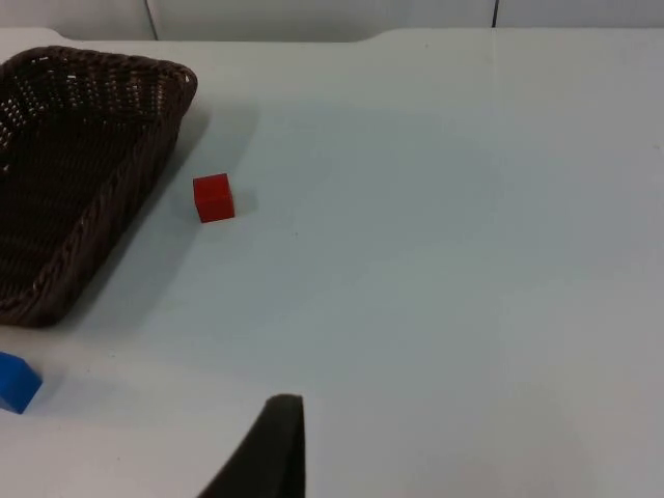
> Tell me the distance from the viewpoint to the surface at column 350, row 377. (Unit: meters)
0.455 meters
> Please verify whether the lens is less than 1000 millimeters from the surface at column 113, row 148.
yep
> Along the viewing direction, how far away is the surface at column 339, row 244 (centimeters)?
54.3 centimeters
